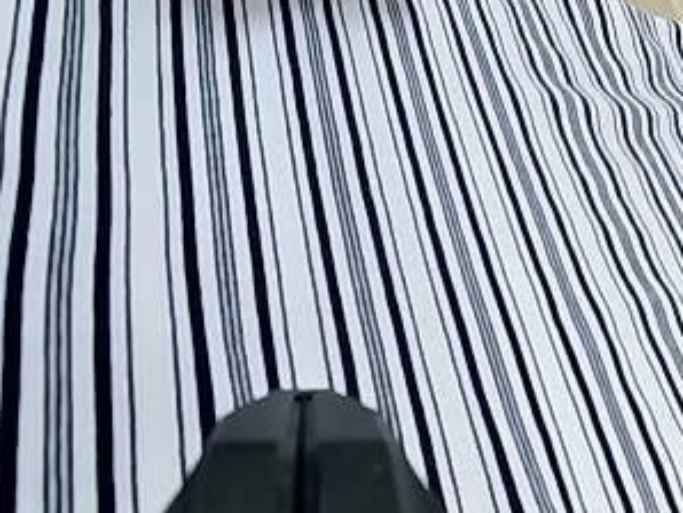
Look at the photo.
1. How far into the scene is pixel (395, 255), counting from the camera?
8.3 inches.
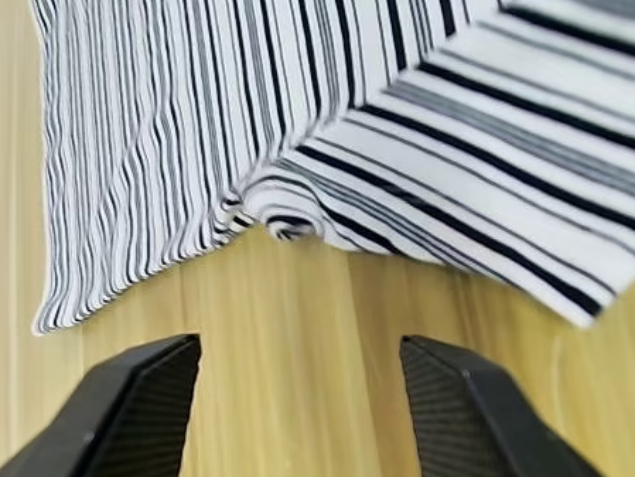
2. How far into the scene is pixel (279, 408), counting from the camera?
6.4 inches.
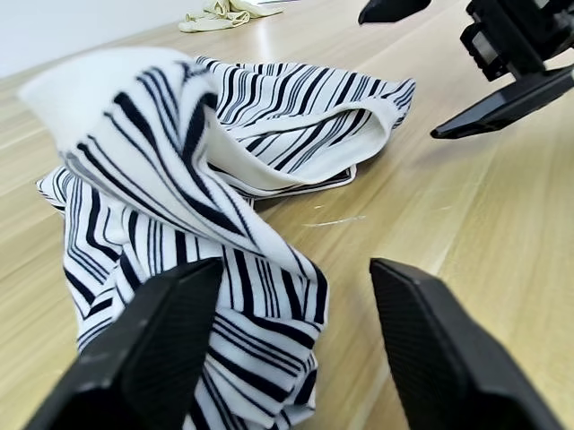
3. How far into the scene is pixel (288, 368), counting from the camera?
3.7 inches.
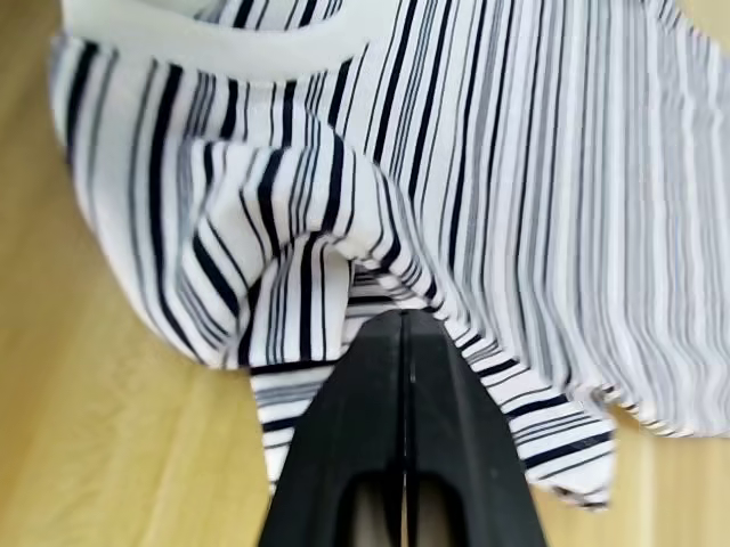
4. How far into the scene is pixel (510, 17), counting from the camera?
7.8 inches.
